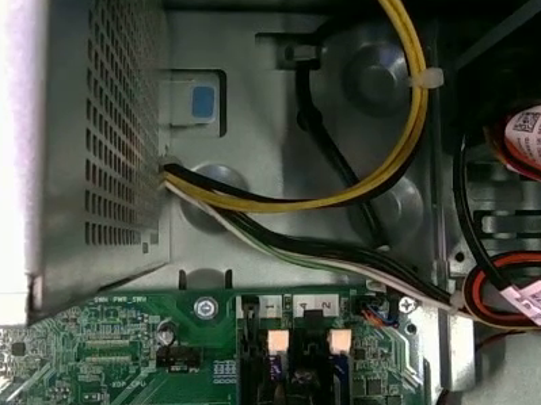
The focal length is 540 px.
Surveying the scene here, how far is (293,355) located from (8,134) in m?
0.147

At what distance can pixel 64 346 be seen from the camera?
0.185 meters

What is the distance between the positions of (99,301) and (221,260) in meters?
0.046

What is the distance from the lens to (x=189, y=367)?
0.617ft

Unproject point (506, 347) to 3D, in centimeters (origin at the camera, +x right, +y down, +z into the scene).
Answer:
(9.4, 5.8, 21.7)

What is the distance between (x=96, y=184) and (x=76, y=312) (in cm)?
12.4

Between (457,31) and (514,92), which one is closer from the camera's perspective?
(514,92)

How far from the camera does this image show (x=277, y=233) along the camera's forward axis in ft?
0.624

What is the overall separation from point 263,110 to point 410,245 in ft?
0.254

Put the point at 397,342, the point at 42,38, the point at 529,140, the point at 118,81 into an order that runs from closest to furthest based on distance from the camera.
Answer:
the point at 42,38
the point at 118,81
the point at 529,140
the point at 397,342

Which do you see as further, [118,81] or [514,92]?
[514,92]

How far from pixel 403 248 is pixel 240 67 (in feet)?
0.311

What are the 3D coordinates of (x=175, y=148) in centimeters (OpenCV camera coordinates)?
(-3.7, -2.1, 20.6)

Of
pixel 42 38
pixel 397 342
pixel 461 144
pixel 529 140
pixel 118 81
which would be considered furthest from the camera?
pixel 397 342

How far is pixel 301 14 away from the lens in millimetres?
214

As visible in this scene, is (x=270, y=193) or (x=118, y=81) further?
(x=270, y=193)

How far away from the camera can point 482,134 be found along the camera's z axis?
0.182m

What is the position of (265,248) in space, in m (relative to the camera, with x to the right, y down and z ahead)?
(-0.002, 0.016, 0.187)

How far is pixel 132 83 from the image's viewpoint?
4.38 inches

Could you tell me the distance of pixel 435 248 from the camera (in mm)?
210

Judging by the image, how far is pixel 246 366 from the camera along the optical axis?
0.189 m

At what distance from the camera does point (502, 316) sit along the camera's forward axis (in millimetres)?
180
